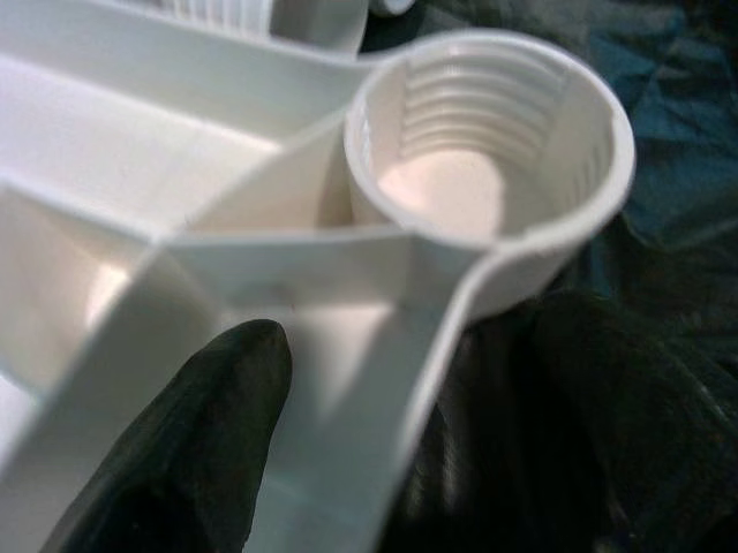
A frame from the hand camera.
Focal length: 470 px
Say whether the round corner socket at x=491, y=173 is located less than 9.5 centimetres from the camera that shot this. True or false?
False
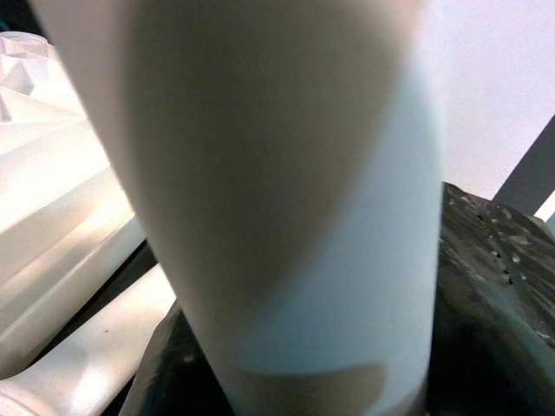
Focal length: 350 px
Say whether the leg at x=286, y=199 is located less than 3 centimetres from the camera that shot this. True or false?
False
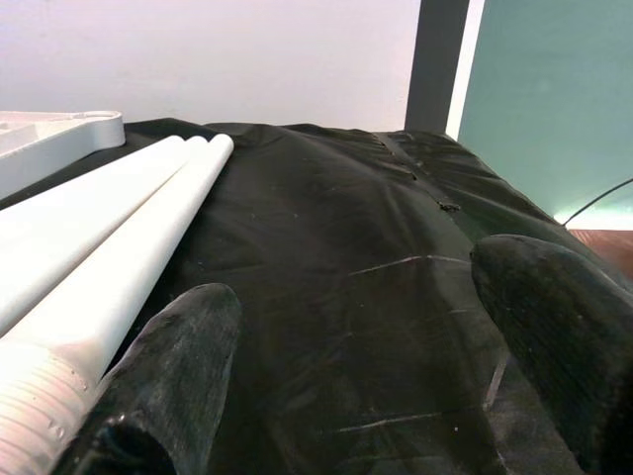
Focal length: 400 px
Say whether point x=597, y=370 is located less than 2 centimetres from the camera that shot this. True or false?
False
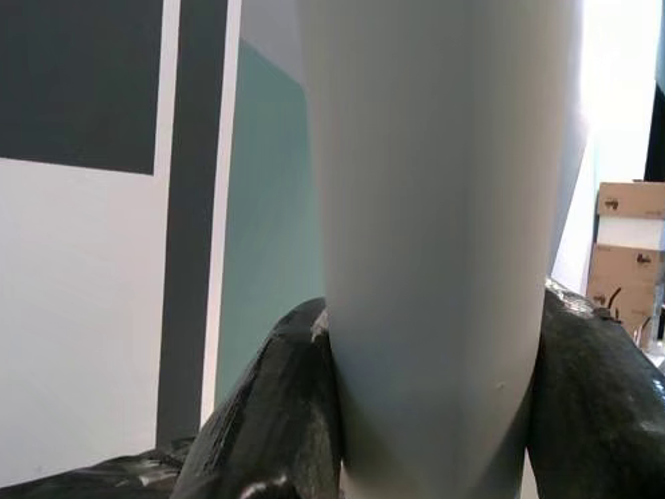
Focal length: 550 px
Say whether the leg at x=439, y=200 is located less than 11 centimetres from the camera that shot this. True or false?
True
